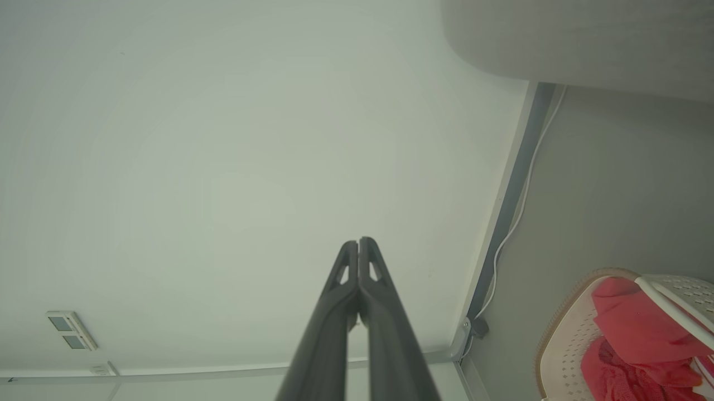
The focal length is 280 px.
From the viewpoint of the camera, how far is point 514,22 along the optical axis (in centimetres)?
21.7

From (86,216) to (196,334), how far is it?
44.9 cm

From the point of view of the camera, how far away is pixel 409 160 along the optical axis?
65.2cm

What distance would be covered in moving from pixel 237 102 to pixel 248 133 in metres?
0.064

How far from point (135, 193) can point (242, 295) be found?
14.88 inches

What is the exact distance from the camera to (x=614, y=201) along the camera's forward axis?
0.455 m

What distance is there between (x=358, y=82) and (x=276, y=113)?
181 millimetres

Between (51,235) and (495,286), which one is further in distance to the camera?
(495,286)

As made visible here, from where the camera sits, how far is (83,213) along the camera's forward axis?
60.1 cm

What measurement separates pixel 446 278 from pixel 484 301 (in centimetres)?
16.7

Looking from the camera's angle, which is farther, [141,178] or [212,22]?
[141,178]

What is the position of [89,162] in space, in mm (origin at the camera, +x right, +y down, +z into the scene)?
(-555, -84, 553)

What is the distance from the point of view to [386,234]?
2.438ft

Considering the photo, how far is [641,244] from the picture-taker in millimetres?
410

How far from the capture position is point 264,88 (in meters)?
0.540

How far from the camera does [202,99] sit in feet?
1.743

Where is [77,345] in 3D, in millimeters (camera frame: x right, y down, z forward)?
(-834, 429, 781)

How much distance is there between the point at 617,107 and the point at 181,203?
885 mm

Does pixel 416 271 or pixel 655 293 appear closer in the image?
pixel 655 293

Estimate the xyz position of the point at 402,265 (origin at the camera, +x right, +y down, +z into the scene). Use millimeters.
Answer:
(142, 188, 801)

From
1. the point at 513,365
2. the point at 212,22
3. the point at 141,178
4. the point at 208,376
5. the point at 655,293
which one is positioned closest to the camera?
the point at 655,293

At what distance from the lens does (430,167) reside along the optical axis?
0.666 m

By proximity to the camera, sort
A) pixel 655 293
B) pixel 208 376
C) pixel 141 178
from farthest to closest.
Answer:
pixel 208 376 > pixel 141 178 > pixel 655 293
